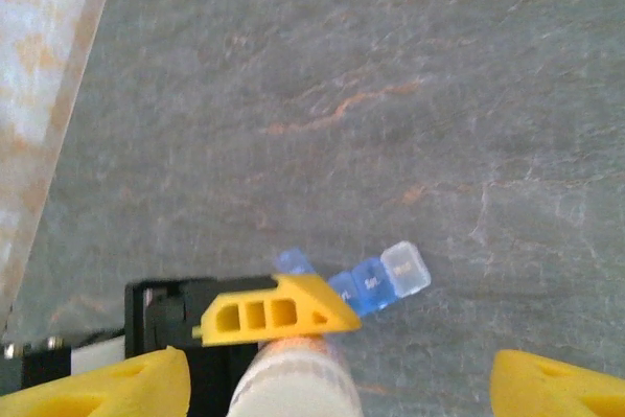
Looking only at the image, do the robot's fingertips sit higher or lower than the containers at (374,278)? Lower
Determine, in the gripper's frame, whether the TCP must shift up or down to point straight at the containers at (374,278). Down
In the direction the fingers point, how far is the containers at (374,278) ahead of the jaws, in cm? 21.2 cm
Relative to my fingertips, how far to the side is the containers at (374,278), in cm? Right: 2.9 cm
